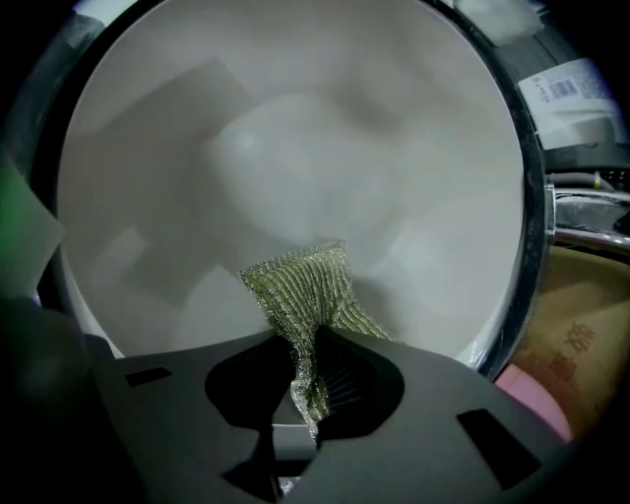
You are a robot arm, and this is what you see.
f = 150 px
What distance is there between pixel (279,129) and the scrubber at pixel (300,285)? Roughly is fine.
Just about 0.12 m.
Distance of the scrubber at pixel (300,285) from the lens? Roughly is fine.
Approximately 0.10 m.
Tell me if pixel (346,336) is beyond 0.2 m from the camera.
No.
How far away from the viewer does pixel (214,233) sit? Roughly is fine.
0.10 m or so.
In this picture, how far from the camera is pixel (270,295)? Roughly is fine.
Estimated at 0.09 m.
